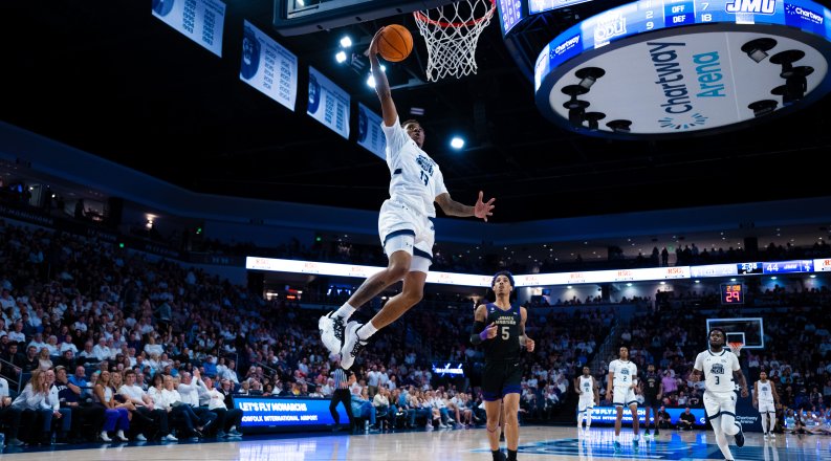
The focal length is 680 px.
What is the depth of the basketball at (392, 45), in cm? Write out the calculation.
Opposite edges: (394, 24), (394, 62)
Actual size ≈ 30.5 cm
Apparent size = 62 − 24 = 38 px
Depth = focal length × actual size / apparent size = 680 × 30.5 / 38 = 545.8 cm
